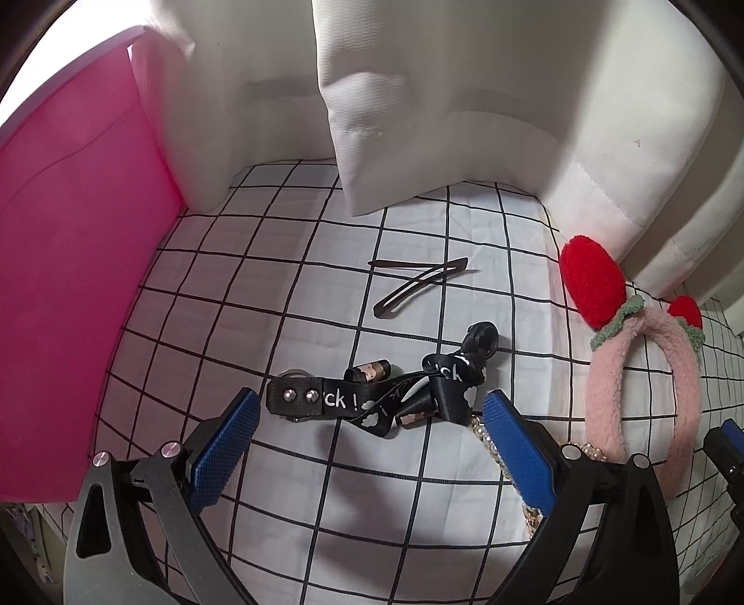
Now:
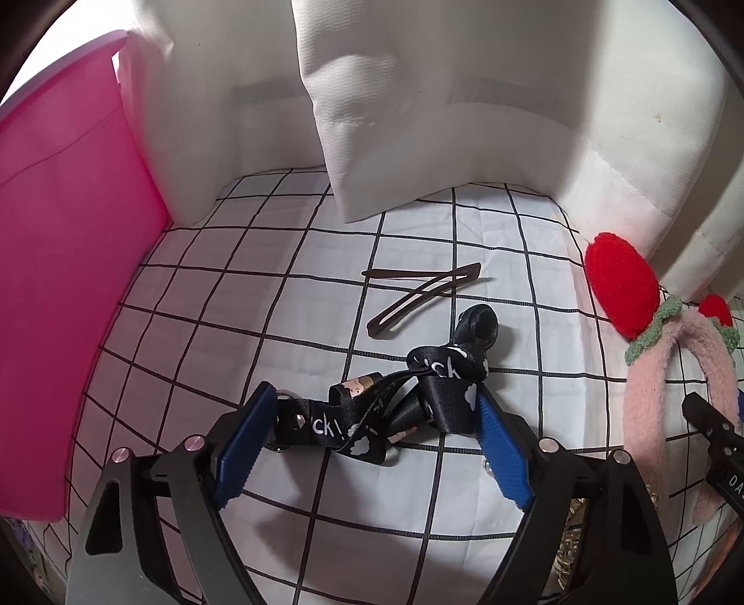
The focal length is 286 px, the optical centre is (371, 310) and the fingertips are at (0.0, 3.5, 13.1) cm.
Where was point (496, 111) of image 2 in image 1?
[492, 120]
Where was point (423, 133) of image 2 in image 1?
[425, 140]
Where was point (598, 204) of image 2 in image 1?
[577, 209]
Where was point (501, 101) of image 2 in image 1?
[497, 110]
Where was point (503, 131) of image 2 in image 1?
[496, 138]
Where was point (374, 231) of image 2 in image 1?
[377, 225]
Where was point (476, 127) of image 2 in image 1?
[472, 134]
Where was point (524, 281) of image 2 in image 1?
[504, 274]
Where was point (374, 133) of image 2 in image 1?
[382, 141]
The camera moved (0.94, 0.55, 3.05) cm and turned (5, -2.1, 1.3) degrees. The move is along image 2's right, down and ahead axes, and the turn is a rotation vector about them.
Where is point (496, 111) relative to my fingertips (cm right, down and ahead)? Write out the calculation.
Same point in image 1: (492, 120)
Lens distortion: too large to triangulate
Depth ≈ 15.5 cm
Right of the camera ≈ 9.1 cm
Down from the camera ≈ -14.4 cm
From the fingertips = (right, down, depth) − fingertips = (9.1, -14.4, 15.5) − (0.0, 3.5, 13.1) = (9.1, -17.9, 2.4) cm
Between the fingers? no
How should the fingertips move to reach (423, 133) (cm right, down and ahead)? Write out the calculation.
Same point in image 1: (425, 140)
Lens distortion: large, but it mostly cancels out here
With the camera's turn undone = (425, 140) rotated by (-5, 2.1, -1.3) degrees = (430, 170)
Disparity in y = 170 − 133 = 37 px
Pixels from centre = 170 − 310 = -140 px
Depth = (focal length × move down − pixels from centre × move ahead) / disparity = (286 × 0.55 − (-140) × 3.05) / 37 = (157.3 − (-427)) / 37 = 584.3 / 37 = 15.8 cm
Right of the camera ≈ 3.4 cm
Down from the camera ≈ -11.5 cm
From the fingertips = (right, down, depth) − fingertips = (3.4, -11.5, 15.8) − (0.0, 3.5, 13.1) = (3.4, -15.0, 2.7) cm
Between the fingers? no
